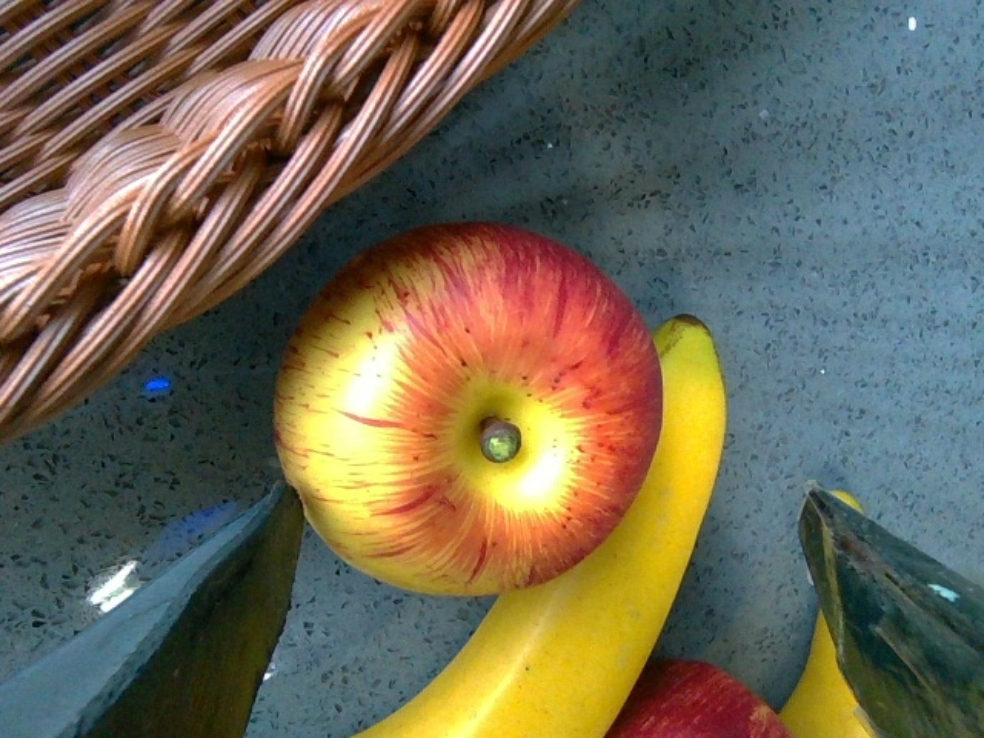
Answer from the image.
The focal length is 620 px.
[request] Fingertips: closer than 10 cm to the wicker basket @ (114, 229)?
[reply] Yes
